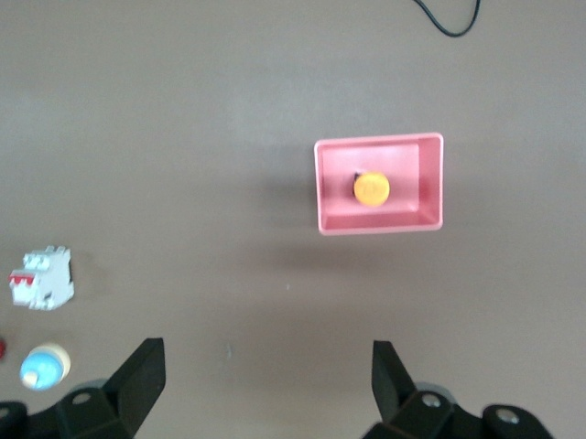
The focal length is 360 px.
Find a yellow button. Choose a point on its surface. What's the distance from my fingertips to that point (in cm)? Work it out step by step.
Where the fingertips would meet: pixel (271, 349), depth: about 16.4 cm
Yellow button: pixel (371, 185), depth: about 39.7 cm
Ahead = object depth - fingertip depth = 39.7 - 16.4 = 23.3 cm
Right of the fingertips: about 9.6 cm
Down from the fingertips: about -10.0 cm
Distance = sqrt(ahead^2 + right^2 + down^2) = sqrt(23.3^2 + 9.6^2 + (-10.0)^2) = 27.1 cm
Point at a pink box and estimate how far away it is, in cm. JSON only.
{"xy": [409, 159], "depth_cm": 46.6}
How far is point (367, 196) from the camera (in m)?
0.401
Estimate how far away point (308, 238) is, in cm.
49.8
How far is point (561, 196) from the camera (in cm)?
46.4
